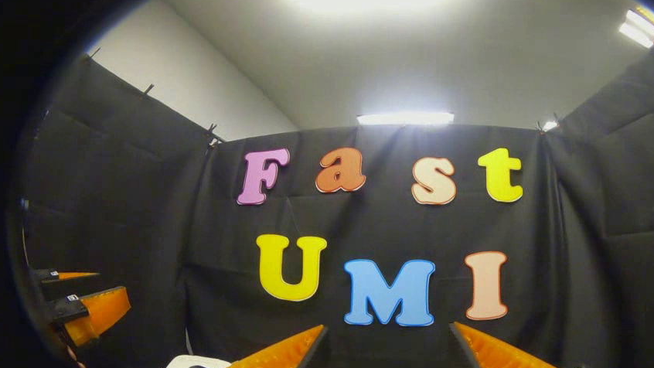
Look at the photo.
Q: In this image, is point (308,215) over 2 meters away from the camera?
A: nope
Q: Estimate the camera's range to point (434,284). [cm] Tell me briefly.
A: From the lens, point (434,284) is about 75.6 centimeters away.
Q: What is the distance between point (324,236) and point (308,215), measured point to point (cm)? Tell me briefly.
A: distance from point (324,236) to point (308,215) is roughly 12.5 centimeters
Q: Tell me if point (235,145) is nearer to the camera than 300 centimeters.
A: yep
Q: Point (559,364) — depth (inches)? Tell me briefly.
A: From the viewpoint of this photo, point (559,364) is 12.5 inches away.
